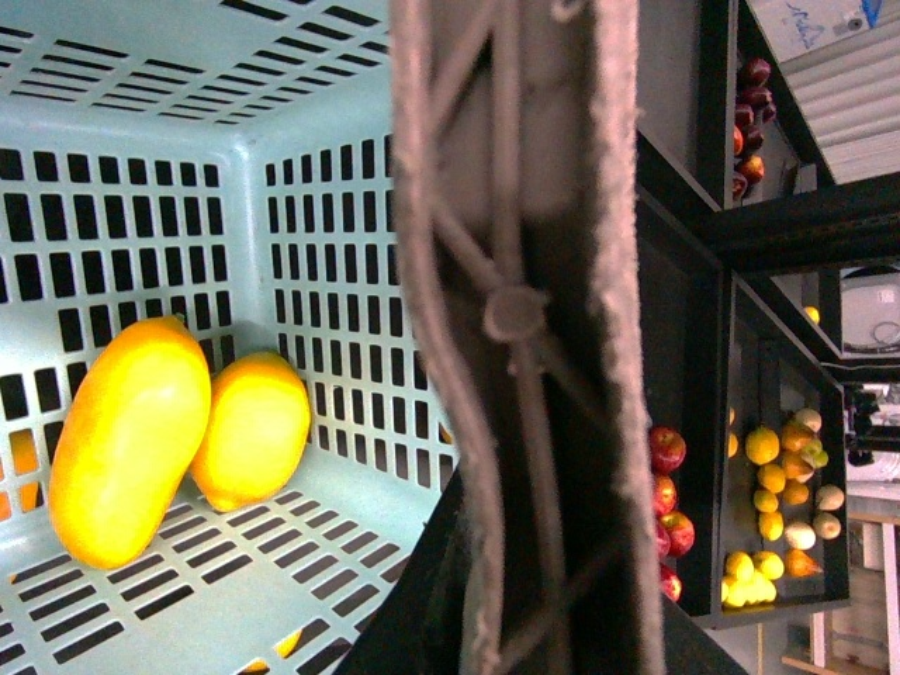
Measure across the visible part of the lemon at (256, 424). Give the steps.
True span: about 8.8 cm
Edges: (234, 509), (275, 353)
Span in pixels = sqrt((275 - 234)^2 + (509 - 353)^2) = 161 px
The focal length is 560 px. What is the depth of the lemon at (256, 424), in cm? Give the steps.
Distance from the camera = focal length * true span / span in pixels = 560 * 8.8 / 161 = 30.6 cm
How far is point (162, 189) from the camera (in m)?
0.294
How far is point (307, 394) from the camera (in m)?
0.326
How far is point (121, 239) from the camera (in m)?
0.283
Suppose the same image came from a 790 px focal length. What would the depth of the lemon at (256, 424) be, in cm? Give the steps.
Distance from the camera = focal length * true span / span in pixels = 790 * 8.8 / 161 = 43.2 cm
